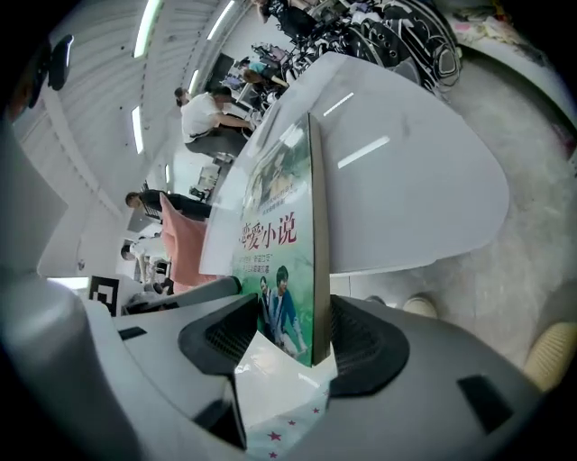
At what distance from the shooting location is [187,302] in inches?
4.15

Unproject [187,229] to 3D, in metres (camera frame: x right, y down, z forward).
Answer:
(-0.719, -0.007, 0.820)

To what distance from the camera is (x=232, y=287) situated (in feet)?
0.43

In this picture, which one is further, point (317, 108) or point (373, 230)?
point (317, 108)

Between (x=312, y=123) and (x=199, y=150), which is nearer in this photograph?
(x=312, y=123)

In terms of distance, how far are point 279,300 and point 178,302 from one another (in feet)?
0.34

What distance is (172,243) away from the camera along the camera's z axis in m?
0.75

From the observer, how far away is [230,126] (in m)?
1.11

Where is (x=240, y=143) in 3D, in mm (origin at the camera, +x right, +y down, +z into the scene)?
(-516, -877, 1202)

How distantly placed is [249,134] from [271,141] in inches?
51.61

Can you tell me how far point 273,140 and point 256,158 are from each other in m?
0.07

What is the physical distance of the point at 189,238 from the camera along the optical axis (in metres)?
0.81

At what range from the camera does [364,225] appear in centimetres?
7.2

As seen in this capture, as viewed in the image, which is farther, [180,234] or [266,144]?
[180,234]

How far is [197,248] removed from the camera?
844 mm

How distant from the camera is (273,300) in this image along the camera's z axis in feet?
0.30

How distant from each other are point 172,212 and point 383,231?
1.15 metres

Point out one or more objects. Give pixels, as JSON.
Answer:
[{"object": "book", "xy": [288, 244]}]
